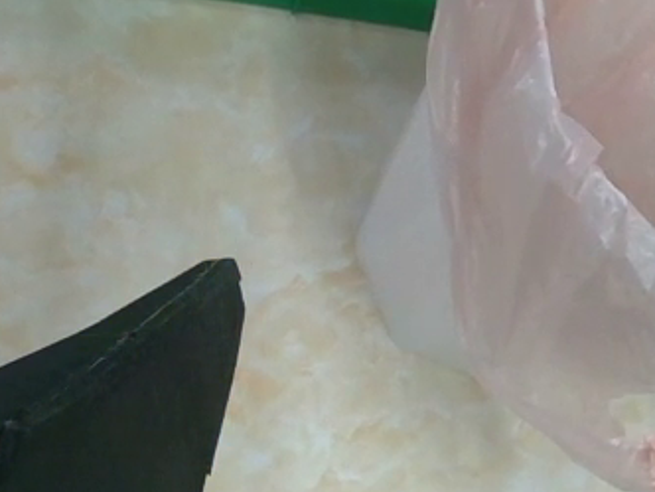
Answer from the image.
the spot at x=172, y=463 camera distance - 5 inches
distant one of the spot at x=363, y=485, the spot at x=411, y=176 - the spot at x=363, y=485
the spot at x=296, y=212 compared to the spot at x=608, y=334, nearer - the spot at x=608, y=334
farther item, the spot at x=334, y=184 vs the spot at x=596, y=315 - the spot at x=334, y=184
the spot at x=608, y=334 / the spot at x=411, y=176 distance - 6 inches
